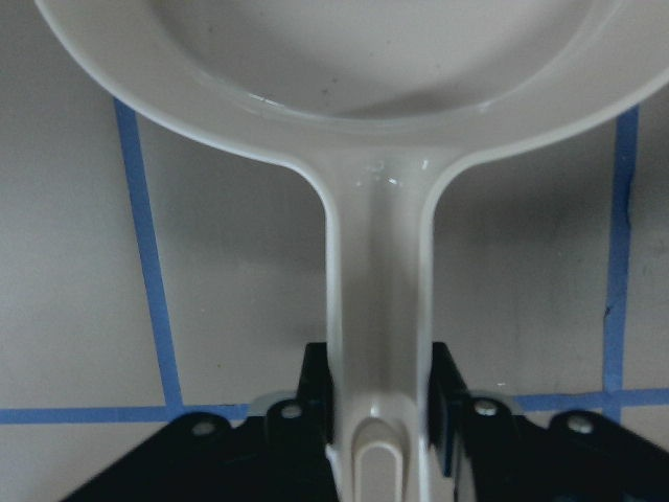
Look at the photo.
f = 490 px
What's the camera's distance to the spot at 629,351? Somewhere near 25.4 cm.
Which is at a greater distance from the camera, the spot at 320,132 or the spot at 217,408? My answer is the spot at 217,408.
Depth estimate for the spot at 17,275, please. Around 25.2 cm.
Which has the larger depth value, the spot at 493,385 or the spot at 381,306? The spot at 493,385 is further.
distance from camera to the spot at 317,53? Close to 18.7 cm.
